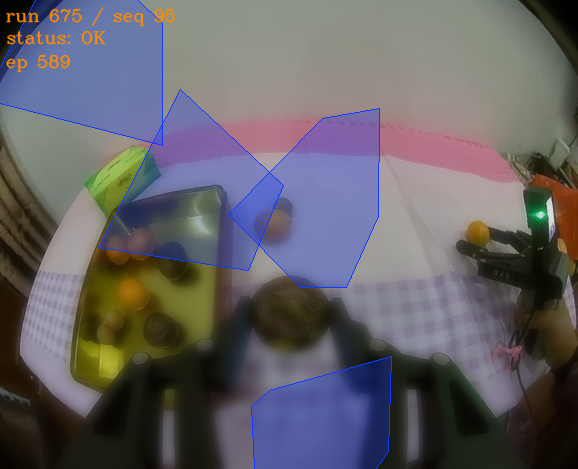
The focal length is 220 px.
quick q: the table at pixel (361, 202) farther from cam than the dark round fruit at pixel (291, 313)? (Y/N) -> Y
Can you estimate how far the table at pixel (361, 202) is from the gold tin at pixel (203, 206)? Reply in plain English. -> Straight line: 21.2 centimetres.
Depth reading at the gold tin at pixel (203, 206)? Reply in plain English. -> The depth is 27.3 centimetres.
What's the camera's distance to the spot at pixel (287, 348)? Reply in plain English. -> 9.8 centimetres.
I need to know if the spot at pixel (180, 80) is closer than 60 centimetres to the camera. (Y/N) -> Y
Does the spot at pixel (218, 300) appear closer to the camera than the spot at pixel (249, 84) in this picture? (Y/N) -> Y
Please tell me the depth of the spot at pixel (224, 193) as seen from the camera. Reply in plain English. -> Somewhere near 24.4 centimetres.
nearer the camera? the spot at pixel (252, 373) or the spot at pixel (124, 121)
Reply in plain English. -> Going with the spot at pixel (252, 373).
